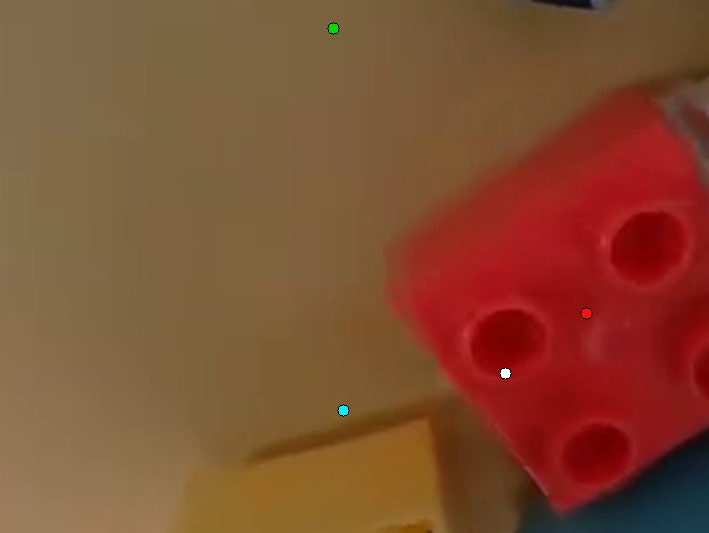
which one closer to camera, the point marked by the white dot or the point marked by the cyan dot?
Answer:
the point marked by the white dot
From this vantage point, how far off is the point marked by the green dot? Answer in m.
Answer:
~0.102 m
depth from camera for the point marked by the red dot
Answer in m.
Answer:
~0.090 m
